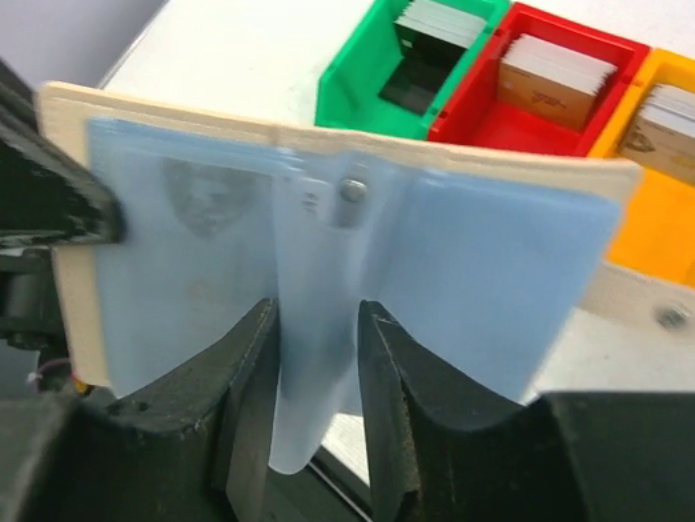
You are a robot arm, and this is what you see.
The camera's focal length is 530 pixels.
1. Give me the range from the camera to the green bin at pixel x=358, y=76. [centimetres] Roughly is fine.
52 cm.
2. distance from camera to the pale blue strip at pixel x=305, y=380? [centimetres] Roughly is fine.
15 cm.
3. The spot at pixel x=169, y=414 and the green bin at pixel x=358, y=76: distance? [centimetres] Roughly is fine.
50 cm.
